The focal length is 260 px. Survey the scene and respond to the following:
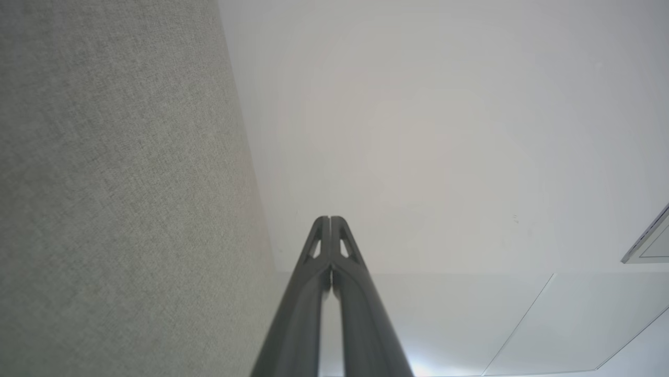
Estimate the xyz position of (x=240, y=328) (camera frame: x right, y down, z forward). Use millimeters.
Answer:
(-121, 191, 319)

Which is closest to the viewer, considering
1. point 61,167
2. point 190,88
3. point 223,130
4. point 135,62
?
point 61,167

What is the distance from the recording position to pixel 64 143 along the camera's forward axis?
0.380 feet

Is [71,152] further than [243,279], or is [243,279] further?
[243,279]

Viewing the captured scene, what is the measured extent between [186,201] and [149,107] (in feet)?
0.254

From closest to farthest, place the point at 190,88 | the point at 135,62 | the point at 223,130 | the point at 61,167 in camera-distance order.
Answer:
the point at 61,167 → the point at 135,62 → the point at 190,88 → the point at 223,130

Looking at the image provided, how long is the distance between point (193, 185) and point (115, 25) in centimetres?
12.2

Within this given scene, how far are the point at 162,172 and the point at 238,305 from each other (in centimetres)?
20.6

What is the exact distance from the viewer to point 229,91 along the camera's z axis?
1.040 ft

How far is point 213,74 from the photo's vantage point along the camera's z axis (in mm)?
266

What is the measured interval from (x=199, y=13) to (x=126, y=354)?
0.941 feet

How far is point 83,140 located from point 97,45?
0.175ft

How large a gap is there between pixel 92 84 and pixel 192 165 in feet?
0.315

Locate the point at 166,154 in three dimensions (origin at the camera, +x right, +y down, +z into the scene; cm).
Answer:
(-12.5, -1.7, 18.7)

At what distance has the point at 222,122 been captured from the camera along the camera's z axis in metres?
0.281

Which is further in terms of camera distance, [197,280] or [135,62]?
[197,280]

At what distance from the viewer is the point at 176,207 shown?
19.6 centimetres

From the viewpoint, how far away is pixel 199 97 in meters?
0.235

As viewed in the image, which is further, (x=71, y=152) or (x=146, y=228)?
(x=146, y=228)

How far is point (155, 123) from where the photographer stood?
0.176m

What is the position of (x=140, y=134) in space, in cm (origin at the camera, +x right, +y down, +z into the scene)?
(-12.7, -2.8, 16.3)

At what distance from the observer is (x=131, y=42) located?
15.6 cm

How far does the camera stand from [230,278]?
0.947 feet
